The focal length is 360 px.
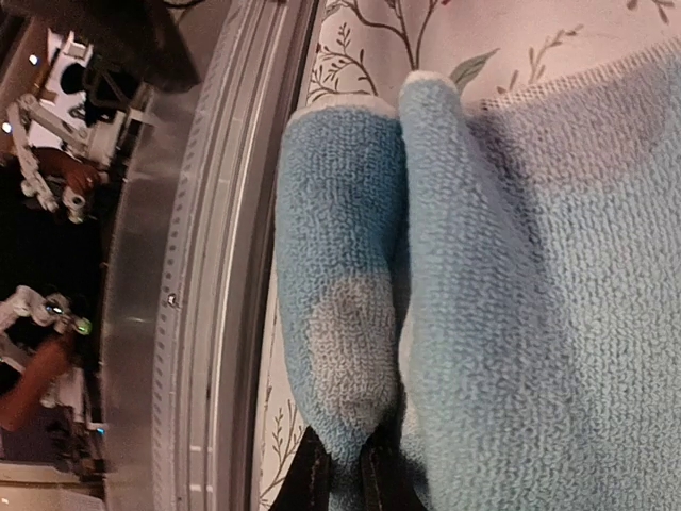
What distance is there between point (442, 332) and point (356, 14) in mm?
153

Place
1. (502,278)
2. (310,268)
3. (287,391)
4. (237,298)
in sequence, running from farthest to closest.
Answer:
(237,298)
(287,391)
(310,268)
(502,278)

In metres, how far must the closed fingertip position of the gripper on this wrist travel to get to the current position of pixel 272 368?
0.061

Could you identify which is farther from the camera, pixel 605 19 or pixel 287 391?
pixel 287 391

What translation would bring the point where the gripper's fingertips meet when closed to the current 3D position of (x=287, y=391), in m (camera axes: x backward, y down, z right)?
(-0.044, 0.003, -0.023)

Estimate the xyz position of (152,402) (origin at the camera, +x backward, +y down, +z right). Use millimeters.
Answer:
(-264, 128, -162)

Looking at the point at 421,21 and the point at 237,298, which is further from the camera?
the point at 237,298

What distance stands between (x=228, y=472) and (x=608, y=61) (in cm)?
24.6

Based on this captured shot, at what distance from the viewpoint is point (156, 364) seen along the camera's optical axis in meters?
0.262

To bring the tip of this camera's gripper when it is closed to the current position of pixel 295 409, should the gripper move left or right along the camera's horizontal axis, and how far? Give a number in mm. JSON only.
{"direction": "left", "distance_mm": 20}

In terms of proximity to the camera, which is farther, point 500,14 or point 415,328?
point 500,14

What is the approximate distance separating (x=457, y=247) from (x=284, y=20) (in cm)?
21.5

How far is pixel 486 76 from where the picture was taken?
0.311 feet

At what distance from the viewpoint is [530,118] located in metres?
0.073

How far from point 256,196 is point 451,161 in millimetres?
140

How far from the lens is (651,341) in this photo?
4.8cm

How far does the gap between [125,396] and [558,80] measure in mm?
476

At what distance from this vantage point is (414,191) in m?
0.077

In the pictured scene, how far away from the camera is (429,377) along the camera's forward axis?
63mm

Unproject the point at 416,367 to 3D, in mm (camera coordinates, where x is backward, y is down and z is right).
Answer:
(-67, 22, 14)

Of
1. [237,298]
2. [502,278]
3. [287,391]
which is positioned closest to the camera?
[502,278]

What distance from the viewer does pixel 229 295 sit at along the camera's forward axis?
0.187 metres

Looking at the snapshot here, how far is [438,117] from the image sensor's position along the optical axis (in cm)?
7.4

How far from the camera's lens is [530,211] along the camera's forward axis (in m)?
0.069

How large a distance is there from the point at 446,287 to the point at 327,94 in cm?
11.9

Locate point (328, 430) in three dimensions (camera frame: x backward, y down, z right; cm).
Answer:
(-7.6, 4.0, -0.3)

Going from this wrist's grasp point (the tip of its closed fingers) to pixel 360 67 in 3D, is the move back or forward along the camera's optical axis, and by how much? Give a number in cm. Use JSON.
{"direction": "forward", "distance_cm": 4.5}
